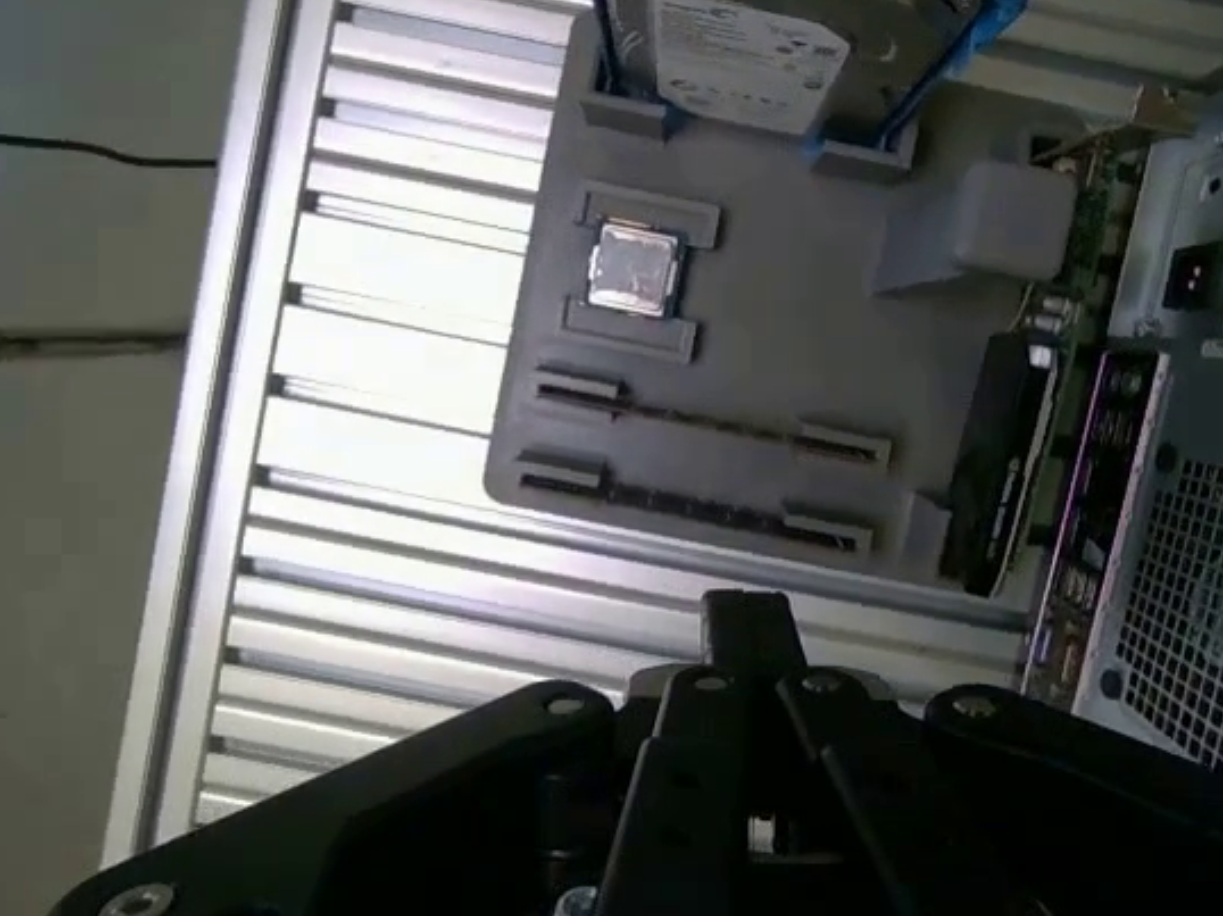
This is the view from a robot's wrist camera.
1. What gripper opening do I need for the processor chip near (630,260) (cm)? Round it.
3
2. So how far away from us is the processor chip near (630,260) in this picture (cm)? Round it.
35
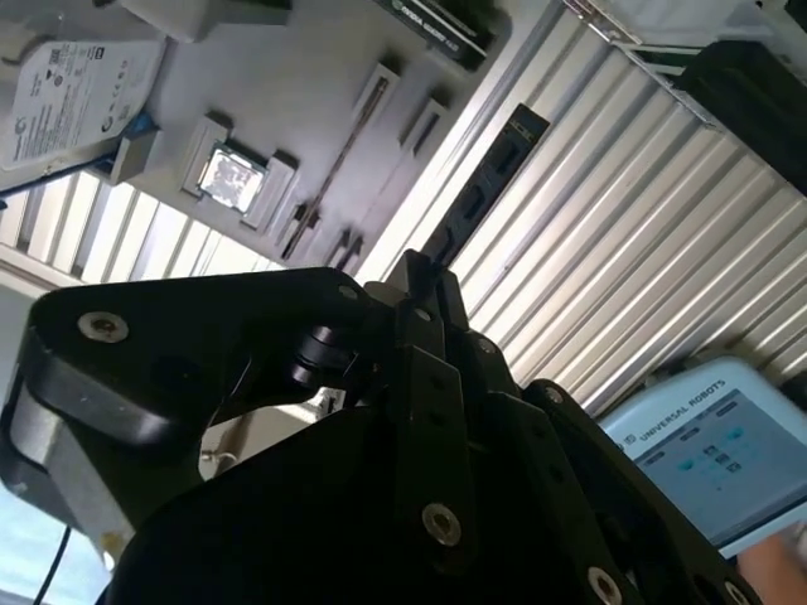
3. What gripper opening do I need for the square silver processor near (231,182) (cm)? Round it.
4
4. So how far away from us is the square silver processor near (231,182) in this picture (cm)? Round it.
32
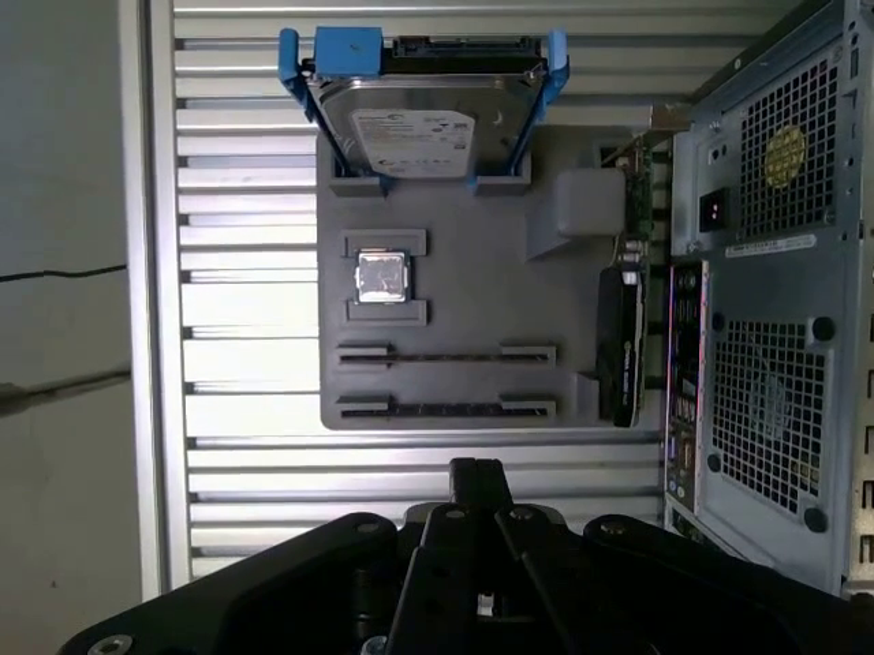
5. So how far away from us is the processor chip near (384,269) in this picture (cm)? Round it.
35
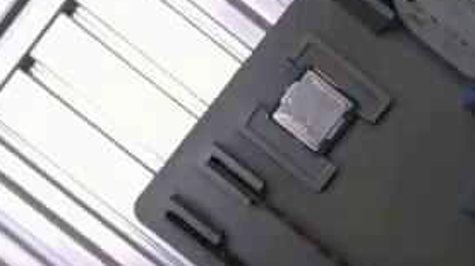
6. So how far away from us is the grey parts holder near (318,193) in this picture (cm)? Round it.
37
